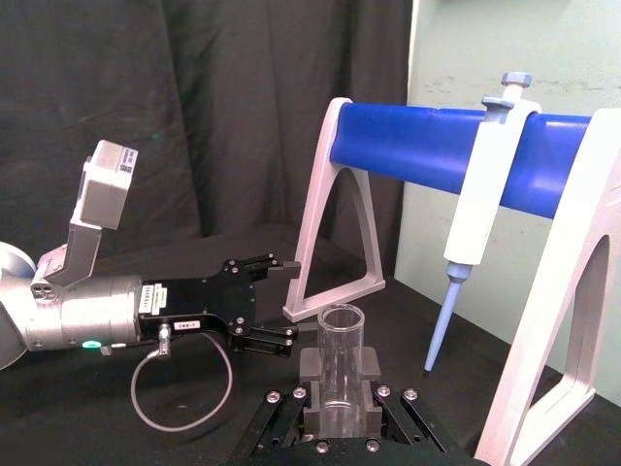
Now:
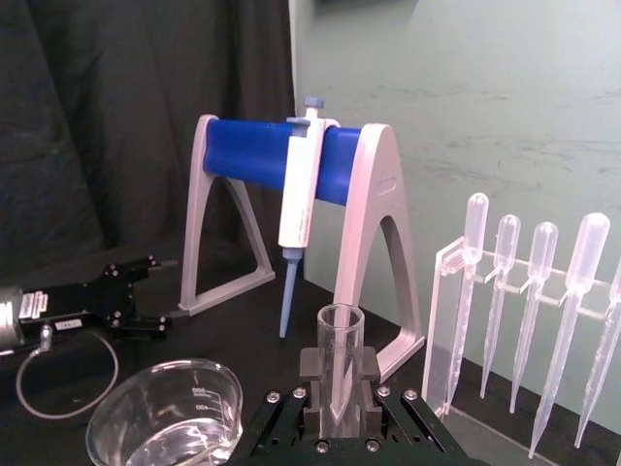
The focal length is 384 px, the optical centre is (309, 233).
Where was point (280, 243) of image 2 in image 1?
[448, 256]
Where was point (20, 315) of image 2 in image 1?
[140, 309]
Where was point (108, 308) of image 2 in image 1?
[230, 312]
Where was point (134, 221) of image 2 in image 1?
[231, 210]
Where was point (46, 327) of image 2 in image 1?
[164, 326]
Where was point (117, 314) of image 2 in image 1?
[240, 320]
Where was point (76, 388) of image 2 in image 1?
[181, 391]
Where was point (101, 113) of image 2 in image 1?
[212, 95]
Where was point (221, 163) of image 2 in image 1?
[356, 152]
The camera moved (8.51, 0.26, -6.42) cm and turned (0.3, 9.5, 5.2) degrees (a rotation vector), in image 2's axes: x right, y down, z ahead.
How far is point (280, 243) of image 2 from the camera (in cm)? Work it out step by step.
Same point in image 1: (448, 256)
Lens distortion: small
Without the rotation = (448, 256) rotated by (-0.3, -9.5, -5.2) degrees = (381, 248)
Shift in x = 381 - 280 = 101 px
Pixels from centre = 381 - 309 = 72 px
Depth = (focal length · move right - pixels from centre · move ahead) / shift = (384 · 8.51 - 72 · (-6.42)) / 101 = (3267.84 - (-462.24)) / 101 = 3730.08 / 101 = 36.9 cm
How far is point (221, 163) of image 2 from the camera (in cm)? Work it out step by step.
Same point in image 1: (356, 152)
Lens distortion: small
Without the rotation = (356, 152) rotated by (-0.3, -9.5, -5.2) degrees = (285, 153)
Shift in x = 285 - 221 = 64 px
Pixels from centre = 285 - 309 = -24 px
Depth = (focal length · move right - pixels from centre · move ahead) / shift = (384 · 8.51 - (-24) · (-6.42)) / 64 = (3267.84 - 154.08) / 64 = 3113.76 / 64 = 48.7 cm
